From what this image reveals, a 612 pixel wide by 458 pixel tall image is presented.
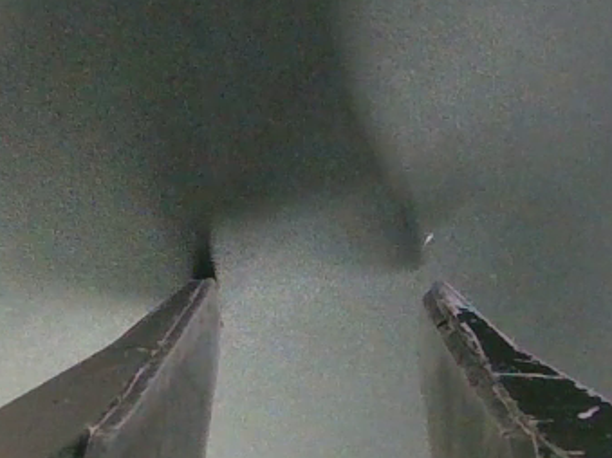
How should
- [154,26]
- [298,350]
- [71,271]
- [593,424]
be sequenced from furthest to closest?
[298,350]
[71,271]
[154,26]
[593,424]

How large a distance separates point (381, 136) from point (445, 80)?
15mm

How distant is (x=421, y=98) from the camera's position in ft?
0.456

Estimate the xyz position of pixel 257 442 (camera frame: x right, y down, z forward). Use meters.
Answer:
(-0.011, 0.048, 0.176)

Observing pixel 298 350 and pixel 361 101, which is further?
pixel 298 350

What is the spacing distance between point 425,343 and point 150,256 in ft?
0.172

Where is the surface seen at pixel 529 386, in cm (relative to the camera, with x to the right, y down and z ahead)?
(2.7, 1.9, 9.4)

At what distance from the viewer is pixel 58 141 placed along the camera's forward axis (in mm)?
130

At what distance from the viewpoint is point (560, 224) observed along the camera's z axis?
161mm

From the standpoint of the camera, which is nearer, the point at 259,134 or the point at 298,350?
the point at 259,134

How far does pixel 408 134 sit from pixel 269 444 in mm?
79

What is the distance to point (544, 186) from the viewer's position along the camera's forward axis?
0.155 meters

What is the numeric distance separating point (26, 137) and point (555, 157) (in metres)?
0.098

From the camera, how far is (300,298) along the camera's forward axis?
0.157m

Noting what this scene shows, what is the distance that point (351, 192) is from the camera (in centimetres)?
14.6

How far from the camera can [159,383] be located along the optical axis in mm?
97

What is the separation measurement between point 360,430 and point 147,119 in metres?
0.091

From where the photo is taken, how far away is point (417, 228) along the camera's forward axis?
0.154 meters

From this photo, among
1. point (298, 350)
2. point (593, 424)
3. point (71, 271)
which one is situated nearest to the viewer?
point (593, 424)

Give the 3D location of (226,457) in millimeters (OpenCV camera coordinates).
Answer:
(-18, 51, 176)

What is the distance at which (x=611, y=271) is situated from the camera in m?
0.171
